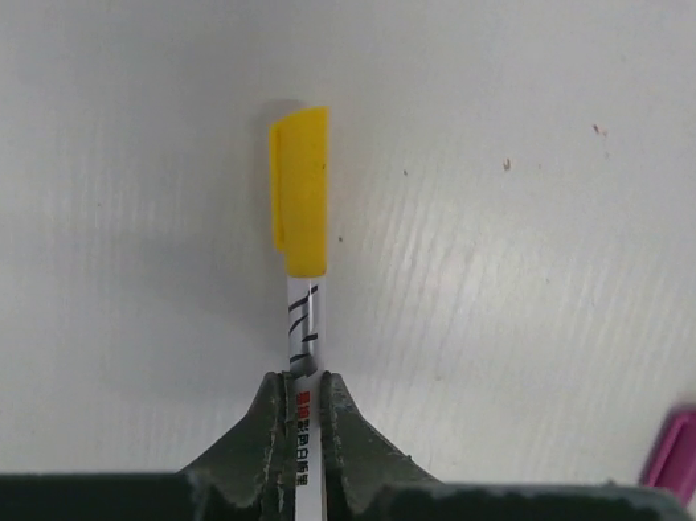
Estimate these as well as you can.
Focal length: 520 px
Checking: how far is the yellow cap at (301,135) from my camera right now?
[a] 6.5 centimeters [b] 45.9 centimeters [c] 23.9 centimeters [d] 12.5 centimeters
d
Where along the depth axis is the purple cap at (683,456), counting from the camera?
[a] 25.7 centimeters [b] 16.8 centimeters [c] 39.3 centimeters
b
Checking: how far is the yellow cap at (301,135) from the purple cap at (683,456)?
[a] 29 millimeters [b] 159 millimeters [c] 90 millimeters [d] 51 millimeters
b
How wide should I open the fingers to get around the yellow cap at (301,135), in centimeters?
1.4 centimeters
